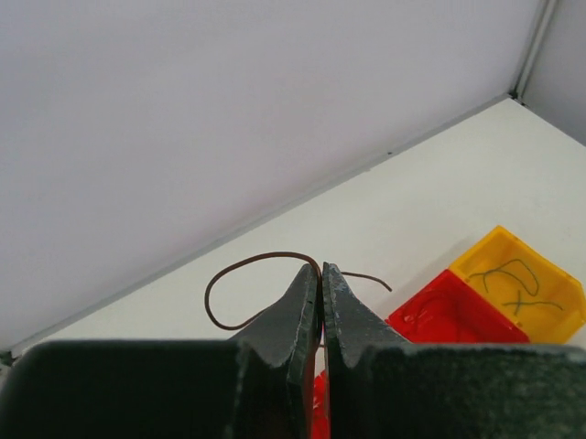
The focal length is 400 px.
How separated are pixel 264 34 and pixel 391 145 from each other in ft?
1.316

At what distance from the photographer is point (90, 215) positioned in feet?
1.977

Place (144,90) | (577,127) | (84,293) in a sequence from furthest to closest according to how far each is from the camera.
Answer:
(577,127), (84,293), (144,90)

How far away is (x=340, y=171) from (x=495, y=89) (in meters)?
0.431

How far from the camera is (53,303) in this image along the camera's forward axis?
0.688 m

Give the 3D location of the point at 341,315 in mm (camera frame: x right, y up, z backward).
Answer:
(12, -23, -93)

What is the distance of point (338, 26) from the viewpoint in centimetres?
58.1

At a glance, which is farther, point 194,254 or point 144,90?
point 194,254

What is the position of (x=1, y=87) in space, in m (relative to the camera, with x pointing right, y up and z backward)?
(-0.305, 0.139, -0.442)

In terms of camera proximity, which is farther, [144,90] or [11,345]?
[11,345]

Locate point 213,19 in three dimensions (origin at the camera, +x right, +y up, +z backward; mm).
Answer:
(-95, 244, -494)

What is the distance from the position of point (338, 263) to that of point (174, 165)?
0.314m

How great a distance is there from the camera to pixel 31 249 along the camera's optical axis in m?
0.595

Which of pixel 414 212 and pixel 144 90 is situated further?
pixel 414 212

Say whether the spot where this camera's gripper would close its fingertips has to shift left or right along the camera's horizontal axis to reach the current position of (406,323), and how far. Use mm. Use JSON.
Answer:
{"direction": "right", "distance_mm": 153}

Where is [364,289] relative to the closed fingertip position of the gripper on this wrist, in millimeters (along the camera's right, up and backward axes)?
(110, -98, -511)

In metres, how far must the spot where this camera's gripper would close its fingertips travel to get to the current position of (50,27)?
0.435

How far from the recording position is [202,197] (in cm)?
68.4

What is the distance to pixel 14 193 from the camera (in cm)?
52.8

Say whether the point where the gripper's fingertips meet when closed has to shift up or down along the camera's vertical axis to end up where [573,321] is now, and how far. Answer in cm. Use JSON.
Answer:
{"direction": "down", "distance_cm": 12.6}

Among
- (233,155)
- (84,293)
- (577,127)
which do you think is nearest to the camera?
(233,155)

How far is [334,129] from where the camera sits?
2.374 ft

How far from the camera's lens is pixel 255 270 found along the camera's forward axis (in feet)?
2.362

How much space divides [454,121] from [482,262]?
0.379 m

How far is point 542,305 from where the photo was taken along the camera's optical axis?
58.0cm

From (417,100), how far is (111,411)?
2.722ft

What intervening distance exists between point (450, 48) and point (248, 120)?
0.412 meters
